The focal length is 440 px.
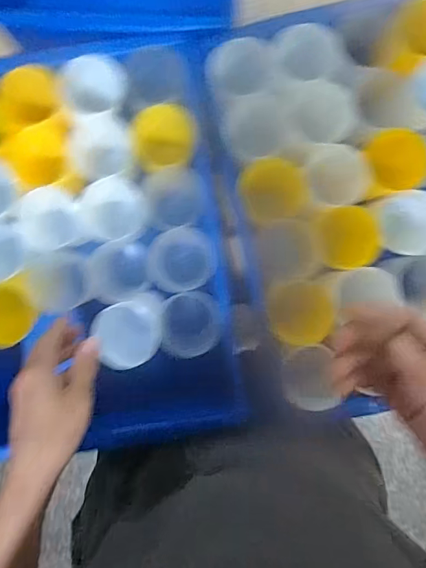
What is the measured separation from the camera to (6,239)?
0.435 m

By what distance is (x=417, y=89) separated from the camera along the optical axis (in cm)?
44.6

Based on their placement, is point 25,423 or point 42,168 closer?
point 25,423

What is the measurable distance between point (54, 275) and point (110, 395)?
134mm

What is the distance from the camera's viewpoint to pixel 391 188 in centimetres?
45.1

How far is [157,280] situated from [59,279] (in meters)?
0.100

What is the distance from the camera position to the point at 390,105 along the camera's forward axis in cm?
44.3

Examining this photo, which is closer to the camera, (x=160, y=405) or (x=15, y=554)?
(x=15, y=554)

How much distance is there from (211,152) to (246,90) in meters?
0.074

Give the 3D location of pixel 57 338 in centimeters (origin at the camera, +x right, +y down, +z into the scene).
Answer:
(-14.0, 4.9, 39.0)

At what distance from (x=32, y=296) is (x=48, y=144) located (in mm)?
158

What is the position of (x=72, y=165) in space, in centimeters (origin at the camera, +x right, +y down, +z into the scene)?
(-15.3, -12.9, 46.0)

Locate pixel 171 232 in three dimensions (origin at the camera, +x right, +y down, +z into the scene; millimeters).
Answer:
(-44, -54, 453)

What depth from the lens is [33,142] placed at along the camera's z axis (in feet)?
1.391

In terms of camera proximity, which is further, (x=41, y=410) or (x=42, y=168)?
(x=42, y=168)

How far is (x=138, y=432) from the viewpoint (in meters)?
0.451

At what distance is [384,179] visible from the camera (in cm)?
45.0

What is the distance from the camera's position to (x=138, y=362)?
1.442ft

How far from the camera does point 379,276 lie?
0.444 m

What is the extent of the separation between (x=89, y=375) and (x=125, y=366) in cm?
6.1

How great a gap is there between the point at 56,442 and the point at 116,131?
31.7 cm
